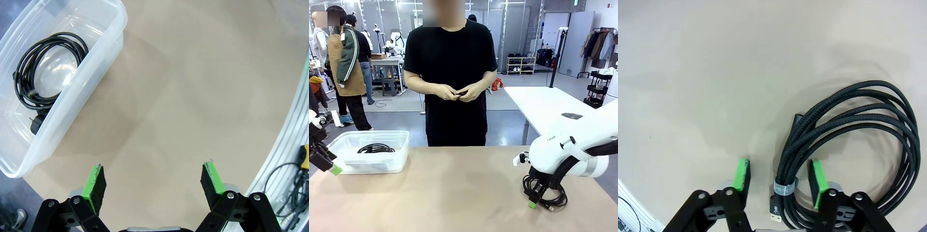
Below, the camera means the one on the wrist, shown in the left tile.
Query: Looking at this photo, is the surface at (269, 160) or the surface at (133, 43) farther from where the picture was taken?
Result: the surface at (269, 160)
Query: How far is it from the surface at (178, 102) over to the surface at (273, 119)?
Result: 220 mm
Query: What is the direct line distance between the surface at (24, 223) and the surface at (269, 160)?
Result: 1976 mm
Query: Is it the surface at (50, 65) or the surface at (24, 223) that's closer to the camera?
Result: the surface at (50, 65)
